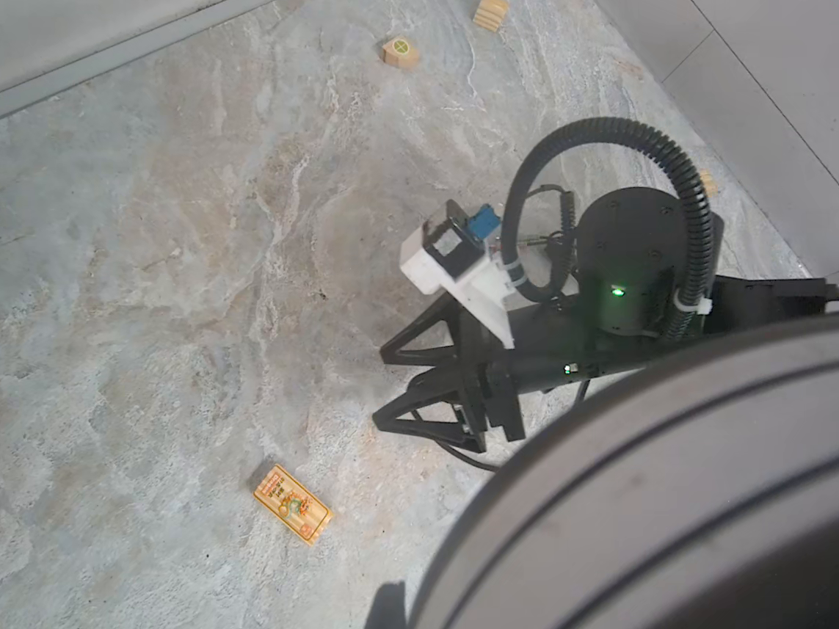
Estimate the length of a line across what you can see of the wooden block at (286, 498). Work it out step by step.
Real size ≈ 5.9 cm
Edge pixels: (264, 478), (322, 530)
Size in pixels = √((322 − 264)² + (530 − 478)²) = 78 px
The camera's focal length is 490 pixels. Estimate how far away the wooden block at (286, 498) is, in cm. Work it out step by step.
Distance = focal length × real size / size in pixels = 490 × 5.9 / 78 = 37.1 cm
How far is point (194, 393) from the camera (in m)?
0.400
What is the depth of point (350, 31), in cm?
52.9
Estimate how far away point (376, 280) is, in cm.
46.5
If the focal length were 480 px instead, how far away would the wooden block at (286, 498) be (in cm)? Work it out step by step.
Distance = focal length × real size / size in pixels = 480 × 5.9 / 78 = 36.3 cm
